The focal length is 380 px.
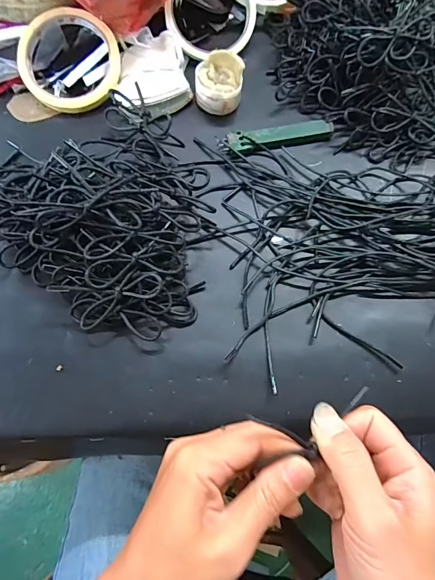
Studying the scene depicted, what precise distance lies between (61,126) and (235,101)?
169 millimetres

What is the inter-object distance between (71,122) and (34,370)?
0.779 ft

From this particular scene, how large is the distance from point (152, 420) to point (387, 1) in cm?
44.2

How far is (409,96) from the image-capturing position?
368 millimetres

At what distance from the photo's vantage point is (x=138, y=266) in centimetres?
28.1

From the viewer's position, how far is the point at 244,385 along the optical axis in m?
0.284

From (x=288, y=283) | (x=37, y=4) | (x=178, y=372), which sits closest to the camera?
(x=178, y=372)

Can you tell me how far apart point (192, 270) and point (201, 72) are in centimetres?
19.1

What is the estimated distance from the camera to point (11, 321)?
29.5cm

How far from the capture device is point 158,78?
365 millimetres

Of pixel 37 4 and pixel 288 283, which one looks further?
pixel 37 4

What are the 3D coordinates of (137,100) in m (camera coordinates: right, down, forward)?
(-0.074, -0.176, 0.353)

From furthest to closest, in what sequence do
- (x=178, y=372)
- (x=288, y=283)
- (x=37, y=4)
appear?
1. (x=37, y=4)
2. (x=288, y=283)
3. (x=178, y=372)

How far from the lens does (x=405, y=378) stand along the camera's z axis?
292 millimetres

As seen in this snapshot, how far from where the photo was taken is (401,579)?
164 millimetres

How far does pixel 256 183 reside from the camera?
345 mm

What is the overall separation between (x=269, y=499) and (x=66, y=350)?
182 mm

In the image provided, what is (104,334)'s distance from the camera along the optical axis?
29.5 cm

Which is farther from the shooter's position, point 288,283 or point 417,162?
point 417,162

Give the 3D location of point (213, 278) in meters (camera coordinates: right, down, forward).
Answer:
(-0.004, -0.010, 0.322)

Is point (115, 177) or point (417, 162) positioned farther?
point (417, 162)

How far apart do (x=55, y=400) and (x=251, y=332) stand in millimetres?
154

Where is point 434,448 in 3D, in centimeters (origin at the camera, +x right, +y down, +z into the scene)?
(22.6, 16.5, 39.5)
